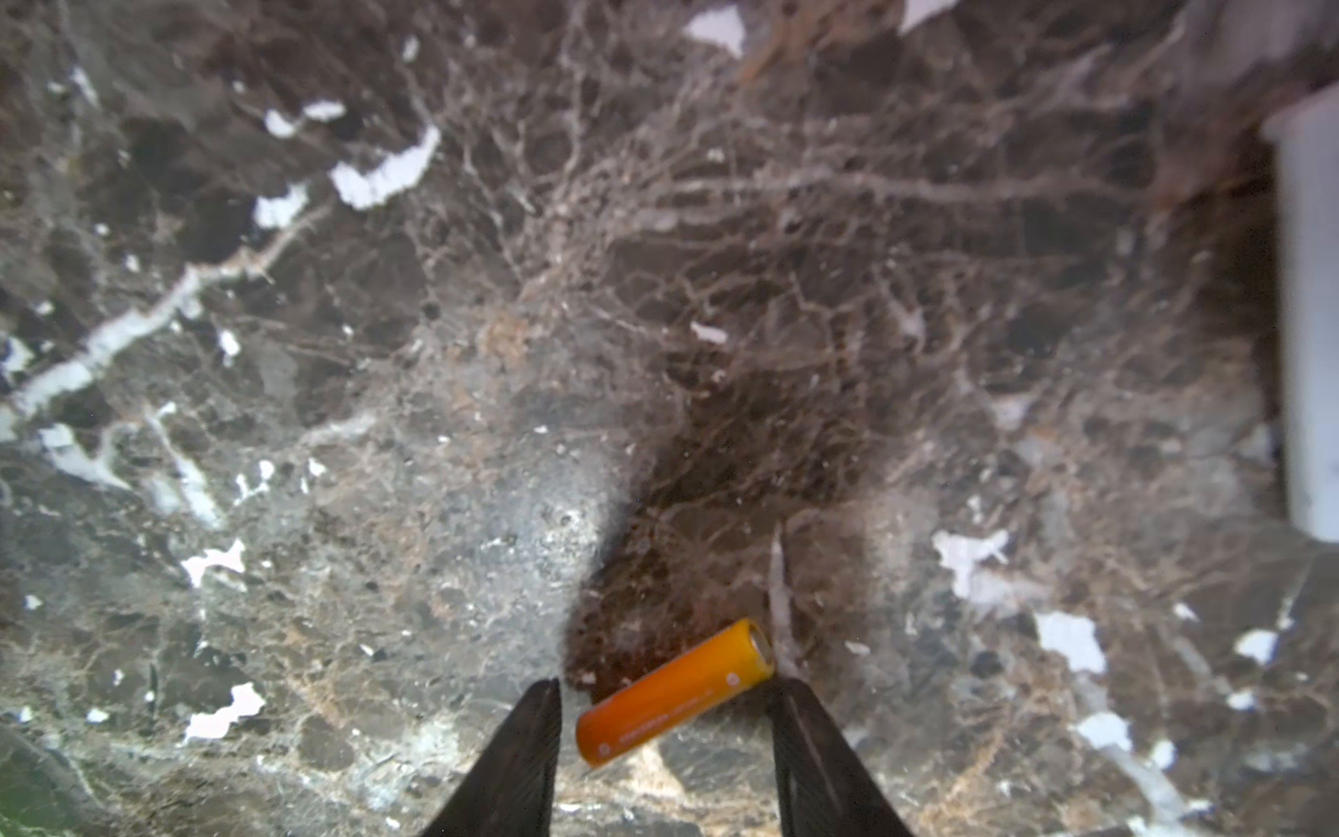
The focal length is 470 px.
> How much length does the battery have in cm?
Approximately 4.3 cm.
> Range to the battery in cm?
Approximately 8.7 cm.
